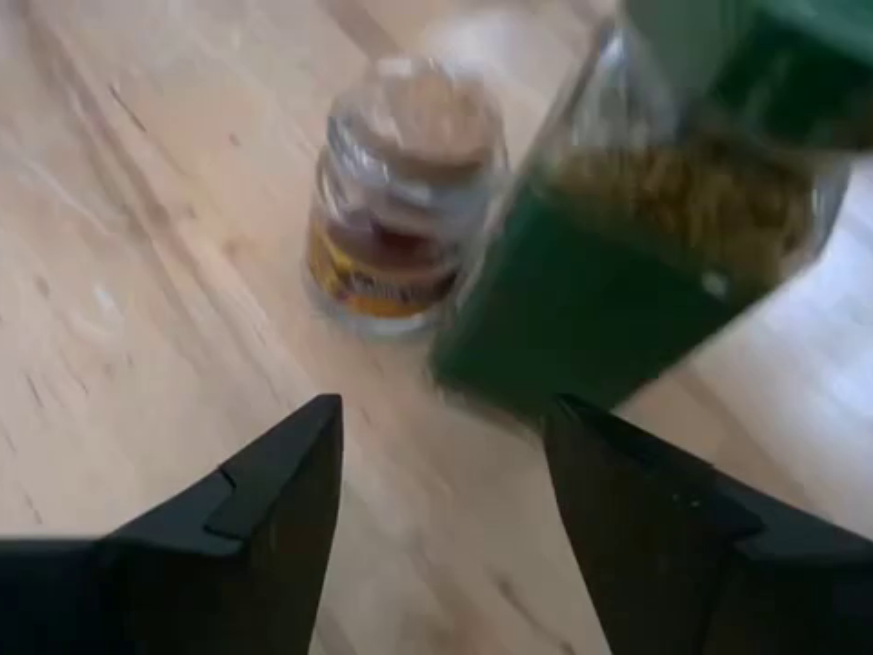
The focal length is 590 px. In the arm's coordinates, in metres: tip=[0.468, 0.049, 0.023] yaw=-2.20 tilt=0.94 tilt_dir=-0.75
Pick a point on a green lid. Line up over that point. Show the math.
Green lid: at (822, 73)
Spot straight below the gripper: (415, 481)
Gap right in the image ≈ 0.023 m
Gap up in the image ≈ 0.012 m
Image right, in the arm's axes = (cos(yaw), sin(yaw)) = (cos(-2.20), sin(-2.20)) = (-0.589, -0.808)
Image up, in the arm's axes = (-sin(yaw), cos(yaw)) = (0.808, -0.589)
Move = gap right × image right + gap up × image up = 0.023 × (-0.589, -0.808) + 0.012 × (0.808, -0.589) = (-0.004, -0.026) m
Goal = tip + move = (0.468, 0.049) + (-0.004, -0.026) = (0.464, 0.023) m
Length of the move = √((-0.004)² + (-0.026)²) = 0.026 m
Lined up to begin with (within 0.02 m)? 0.026 ≥ 0.02, so no
